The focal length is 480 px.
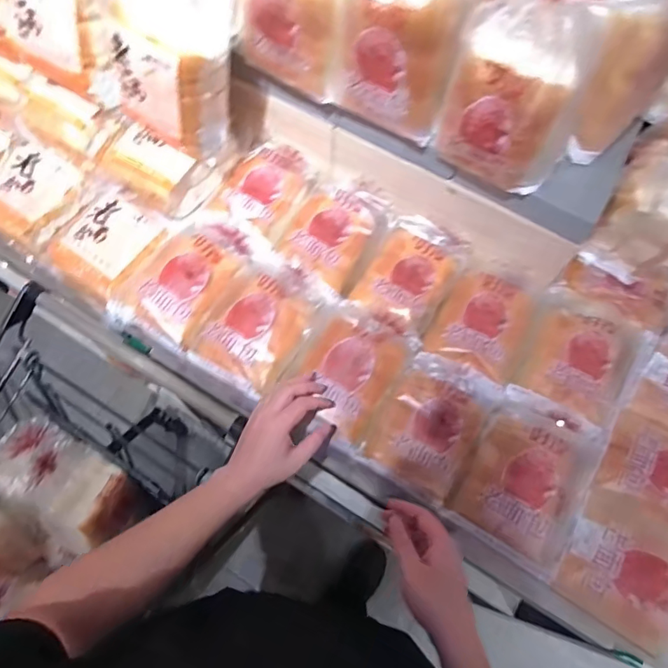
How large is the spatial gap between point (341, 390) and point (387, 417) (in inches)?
2.81

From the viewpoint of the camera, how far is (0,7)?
2.334 ft

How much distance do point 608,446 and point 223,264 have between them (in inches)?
23.90

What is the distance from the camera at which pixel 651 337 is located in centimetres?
69.9

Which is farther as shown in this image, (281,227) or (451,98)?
(281,227)

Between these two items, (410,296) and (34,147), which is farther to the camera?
(34,147)

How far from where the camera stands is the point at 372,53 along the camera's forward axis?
56.4 cm

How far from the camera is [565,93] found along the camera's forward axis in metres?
0.498

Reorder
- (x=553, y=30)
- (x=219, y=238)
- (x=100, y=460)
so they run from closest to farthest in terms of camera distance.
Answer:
(x=553, y=30), (x=219, y=238), (x=100, y=460)

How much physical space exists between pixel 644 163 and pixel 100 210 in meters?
0.786

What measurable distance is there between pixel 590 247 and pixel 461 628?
0.584 meters

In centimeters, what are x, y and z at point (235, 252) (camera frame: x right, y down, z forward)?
(-15.4, -12.4, 74.2)

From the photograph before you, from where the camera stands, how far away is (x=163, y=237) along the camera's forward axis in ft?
2.499

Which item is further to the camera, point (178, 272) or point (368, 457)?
point (178, 272)

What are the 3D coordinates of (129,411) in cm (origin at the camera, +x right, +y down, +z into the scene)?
(-66.6, 25.4, 153.5)

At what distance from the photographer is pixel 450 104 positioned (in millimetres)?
569

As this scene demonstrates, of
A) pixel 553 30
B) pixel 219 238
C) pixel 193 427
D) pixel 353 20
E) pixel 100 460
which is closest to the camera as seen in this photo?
pixel 553 30

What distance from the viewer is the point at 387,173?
0.831 meters

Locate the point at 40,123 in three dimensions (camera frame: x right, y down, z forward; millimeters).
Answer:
(-470, -334, 778)

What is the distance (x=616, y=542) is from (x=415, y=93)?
0.600 m

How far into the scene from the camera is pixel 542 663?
127.1cm

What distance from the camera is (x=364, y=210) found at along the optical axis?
0.774m

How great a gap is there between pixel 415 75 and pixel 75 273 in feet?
1.851
